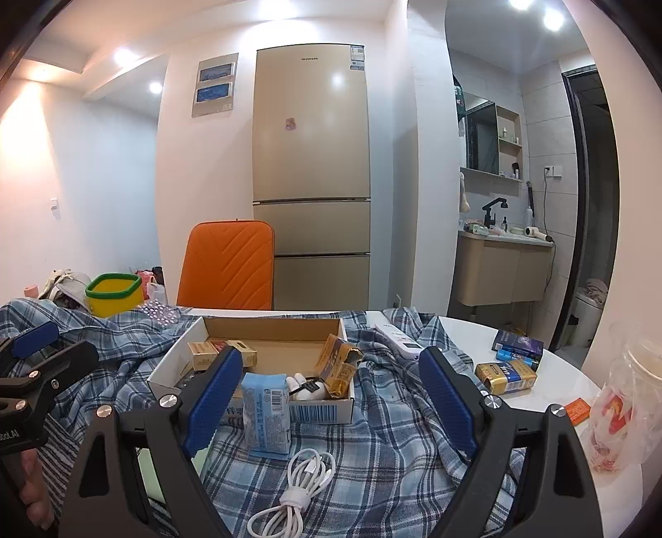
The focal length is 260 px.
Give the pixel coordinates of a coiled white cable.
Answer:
(302, 484)

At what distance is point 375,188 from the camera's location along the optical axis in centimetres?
156.6

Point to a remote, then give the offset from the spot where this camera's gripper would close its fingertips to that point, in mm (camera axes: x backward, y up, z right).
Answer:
(397, 337), offset (-238, -52, 99)

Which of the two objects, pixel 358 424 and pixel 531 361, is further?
pixel 531 361

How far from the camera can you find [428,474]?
16.7 centimetres

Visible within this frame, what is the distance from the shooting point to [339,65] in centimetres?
86.7

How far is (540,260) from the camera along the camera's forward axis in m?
1.234

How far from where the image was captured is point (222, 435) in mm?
212

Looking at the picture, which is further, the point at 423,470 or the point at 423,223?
the point at 423,223

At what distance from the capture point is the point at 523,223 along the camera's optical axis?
1569mm

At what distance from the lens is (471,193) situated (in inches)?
60.32

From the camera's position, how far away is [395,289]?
158.2cm

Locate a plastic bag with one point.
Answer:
(625, 410)

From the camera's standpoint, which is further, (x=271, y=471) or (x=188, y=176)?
(x=188, y=176)

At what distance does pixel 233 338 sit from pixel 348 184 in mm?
852

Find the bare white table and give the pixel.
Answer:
(550, 393)

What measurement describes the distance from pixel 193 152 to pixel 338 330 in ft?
5.503

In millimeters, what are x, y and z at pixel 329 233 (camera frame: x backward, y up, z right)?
(-1102, 199, -7)

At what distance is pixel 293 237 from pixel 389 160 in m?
0.900

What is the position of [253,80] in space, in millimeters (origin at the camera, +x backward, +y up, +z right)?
(-1269, 1338, -528)

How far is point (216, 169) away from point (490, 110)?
2.015 metres
